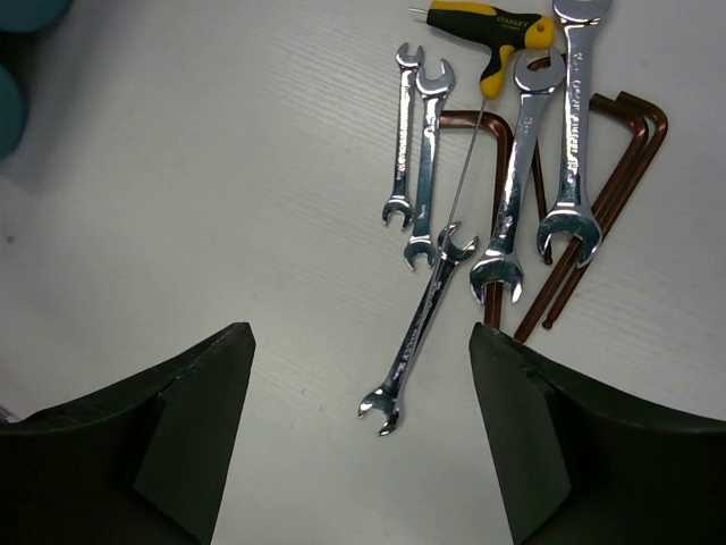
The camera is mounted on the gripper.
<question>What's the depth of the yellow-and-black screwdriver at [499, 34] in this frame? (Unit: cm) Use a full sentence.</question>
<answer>The depth of the yellow-and-black screwdriver at [499, 34] is 26.5 cm.</answer>
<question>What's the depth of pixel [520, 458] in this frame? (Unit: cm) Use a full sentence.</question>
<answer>The depth of pixel [520, 458] is 10.1 cm.</answer>
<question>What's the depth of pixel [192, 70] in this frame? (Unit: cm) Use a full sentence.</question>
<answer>The depth of pixel [192, 70] is 33.0 cm.</answer>
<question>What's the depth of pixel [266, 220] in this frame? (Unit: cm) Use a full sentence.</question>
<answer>The depth of pixel [266, 220] is 31.9 cm.</answer>
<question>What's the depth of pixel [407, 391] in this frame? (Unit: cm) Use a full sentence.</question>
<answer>The depth of pixel [407, 391] is 29.6 cm.</answer>
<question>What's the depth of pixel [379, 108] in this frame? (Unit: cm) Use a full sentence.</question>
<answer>The depth of pixel [379, 108] is 29.7 cm.</answer>
